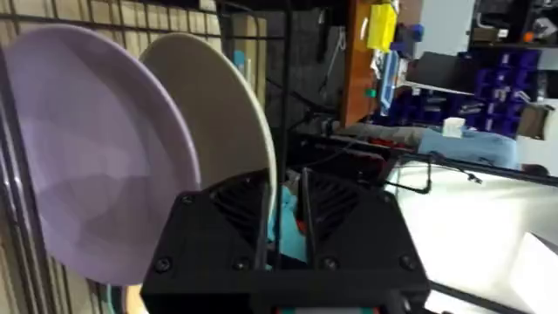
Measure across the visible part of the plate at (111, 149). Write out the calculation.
True size ≈ 16.3 cm
Opposite edges: (84, 29), (138, 283)
Size in the image = √((138 − 84)² + (283 − 29)²) = 260 px
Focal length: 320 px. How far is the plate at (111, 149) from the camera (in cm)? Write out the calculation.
Depth = focal length × true size / size in the image = 320 × 16.3 / 260 = 20.1 cm
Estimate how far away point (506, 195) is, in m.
2.620
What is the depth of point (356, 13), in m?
1.396
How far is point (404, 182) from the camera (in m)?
3.071
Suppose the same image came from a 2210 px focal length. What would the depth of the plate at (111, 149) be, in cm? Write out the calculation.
Depth = focal length × true size / size in the image = 2210 × 16.3 / 260 = 138.6 cm
